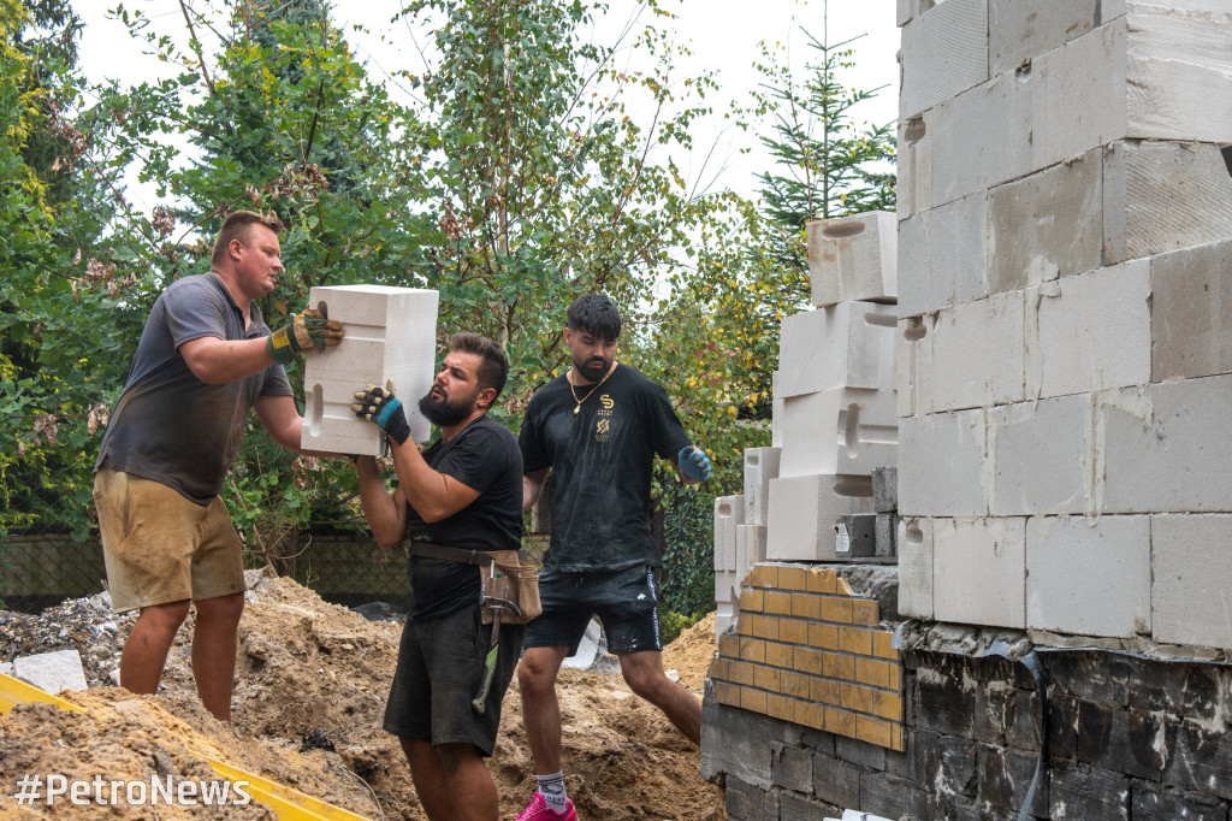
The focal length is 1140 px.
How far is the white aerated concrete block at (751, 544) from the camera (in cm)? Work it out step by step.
Endpoints: (744, 523), (743, 572)
True span ≈ 25.1 cm
Span in pixels = sqrt((744 - 743)^2 + (572 - 523)^2) = 49 px
Distance = focal length * true span / span in pixels = 1140 * 25.1 / 49 = 584.0 cm
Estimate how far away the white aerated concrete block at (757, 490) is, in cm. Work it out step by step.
Endpoints: (763, 446), (755, 524)
True span ≈ 36.4 cm
Span in pixels = sqrt((763 - 755)^2 + (524 - 446)^2) = 78 px
Distance = focal length * true span / span in pixels = 1140 * 36.4 / 78 = 532.0 cm
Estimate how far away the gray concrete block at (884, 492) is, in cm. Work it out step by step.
Endpoints: (884, 466), (886, 512)
True span ≈ 16.3 cm
Span in pixels = sqrt((886 - 884)^2 + (512 - 466)^2) = 46 px
Distance = focal length * true span / span in pixels = 1140 * 16.3 / 46 = 404.0 cm
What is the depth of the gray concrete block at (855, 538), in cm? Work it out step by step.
Endpoints: (854, 513), (854, 559)
True span ≈ 16.7 cm
Span in pixels = 559 - 513 = 46 px
Distance = focal length * true span / span in pixels = 1140 * 16.7 / 46 = 413.9 cm
